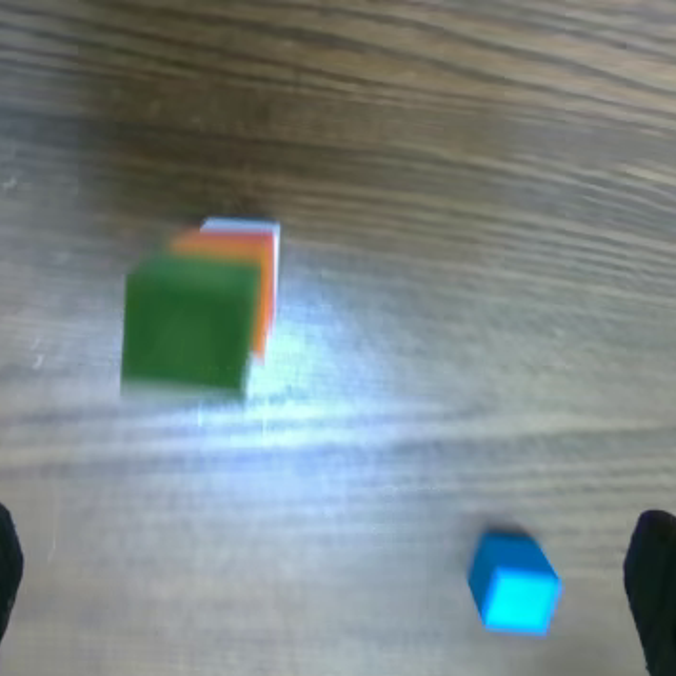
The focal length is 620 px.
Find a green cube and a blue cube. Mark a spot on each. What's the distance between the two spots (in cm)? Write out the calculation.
Green cube: pixel (185, 330), depth: about 12.5 cm
Blue cube: pixel (513, 579), depth: about 24.1 cm
Difference in the image plane: about 13.8 cm
Depth difference = 24.1 - 12.5 = 11.6 cm
Straight-line distance = sqrt(difference in the image plane^2 + depth difference^2) = sqrt(13.8^2 + 11.6^2) = 18.0 cm
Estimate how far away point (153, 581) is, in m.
0.263
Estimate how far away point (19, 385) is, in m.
0.234
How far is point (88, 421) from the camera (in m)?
0.239
